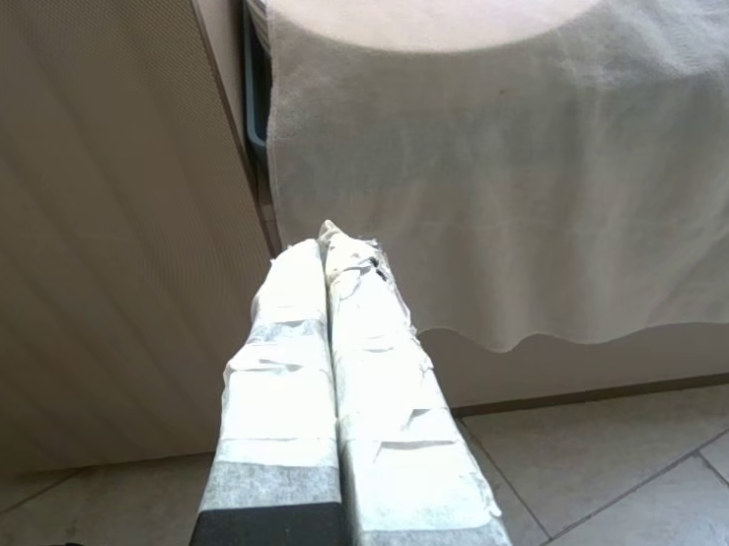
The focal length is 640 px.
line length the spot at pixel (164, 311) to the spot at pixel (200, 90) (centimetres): 20.0
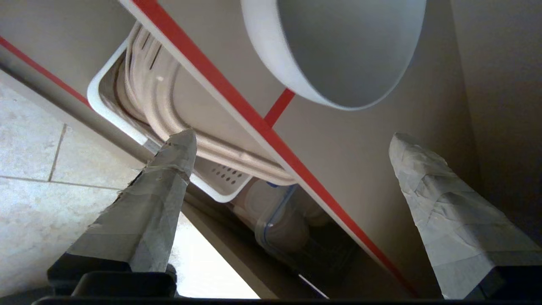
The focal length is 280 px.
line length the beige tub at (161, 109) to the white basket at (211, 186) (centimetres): 20.9
